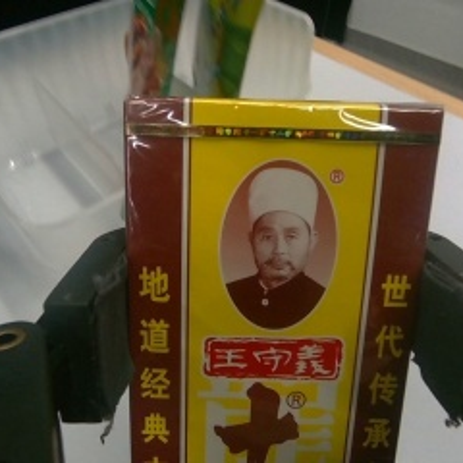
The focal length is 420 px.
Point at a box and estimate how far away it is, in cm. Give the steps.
Position in the image: (278, 188)
Edge pixels: (130, 280), (419, 280)
Span in the image = 419 - 130 = 289 px
True span: about 5.6 cm
Distance = focal length * true span / span in the image = 420 * 5.6 / 289 = 8.1 cm
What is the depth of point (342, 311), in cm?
8.2
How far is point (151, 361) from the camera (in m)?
0.085
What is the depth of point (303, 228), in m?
0.079
